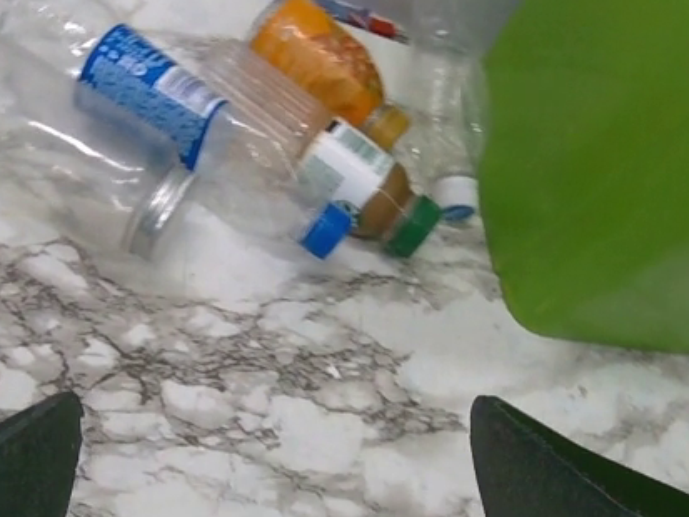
Viewed from the camera, which direction does the white cap located at x=452, y=190 move if it trades places with the bottle located at x=296, y=35: left or right? left
Swinging the camera to the left, is the white cap located at x=452, y=190 lost from view later or earlier than the middle of the current shot? earlier
Calling sorted(objects, key=lambda o: o.y) on pixel coordinates with y pointing down, which is first, the bottle located at x=296, y=35 or the white cap located at x=452, y=190? the bottle
